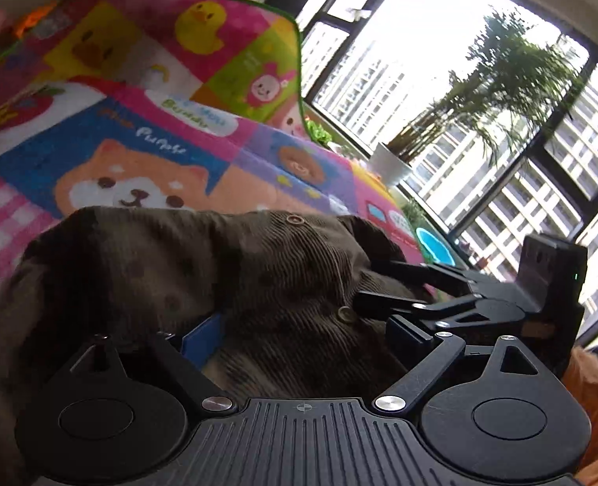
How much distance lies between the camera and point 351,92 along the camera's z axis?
2.560 metres

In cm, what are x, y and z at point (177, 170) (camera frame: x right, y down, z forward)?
(-12.0, -7.1, 26.8)

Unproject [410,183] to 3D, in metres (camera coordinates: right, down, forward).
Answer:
(0.877, -0.474, 2.178)

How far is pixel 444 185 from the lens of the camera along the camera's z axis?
2.000 metres

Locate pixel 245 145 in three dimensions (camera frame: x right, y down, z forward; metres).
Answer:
(-0.073, -0.135, 0.386)

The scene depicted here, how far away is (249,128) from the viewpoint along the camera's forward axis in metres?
0.420

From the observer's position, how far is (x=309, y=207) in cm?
36.1

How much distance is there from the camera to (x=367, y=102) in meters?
2.477

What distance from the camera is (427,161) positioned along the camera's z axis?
2034 millimetres

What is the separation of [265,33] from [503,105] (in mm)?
1734

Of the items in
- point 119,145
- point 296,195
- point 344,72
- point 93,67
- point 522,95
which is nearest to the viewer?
point 119,145

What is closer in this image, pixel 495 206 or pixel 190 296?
pixel 190 296

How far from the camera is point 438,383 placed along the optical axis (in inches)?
2.78

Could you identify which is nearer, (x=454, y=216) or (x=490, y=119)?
(x=490, y=119)

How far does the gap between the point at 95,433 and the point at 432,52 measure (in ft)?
8.960

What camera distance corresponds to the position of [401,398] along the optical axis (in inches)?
2.49

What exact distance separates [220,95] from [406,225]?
1.580 feet

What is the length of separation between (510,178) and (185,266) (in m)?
2.194

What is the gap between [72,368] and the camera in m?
0.066

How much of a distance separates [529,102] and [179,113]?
2.033 m

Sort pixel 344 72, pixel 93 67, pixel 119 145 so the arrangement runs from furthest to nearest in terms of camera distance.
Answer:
pixel 344 72
pixel 93 67
pixel 119 145

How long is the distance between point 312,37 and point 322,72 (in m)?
0.549

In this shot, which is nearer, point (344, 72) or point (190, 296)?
point (190, 296)
